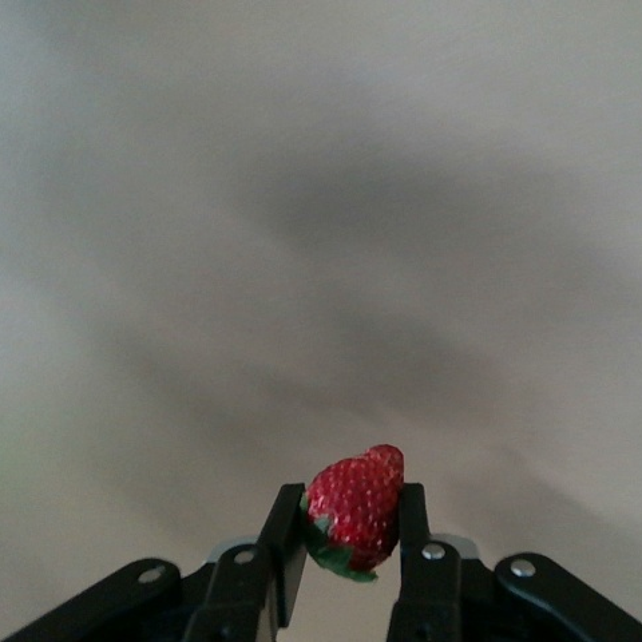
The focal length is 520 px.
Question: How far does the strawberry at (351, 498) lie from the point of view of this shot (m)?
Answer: 0.132 meters

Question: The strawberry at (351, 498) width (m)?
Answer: 0.026 meters

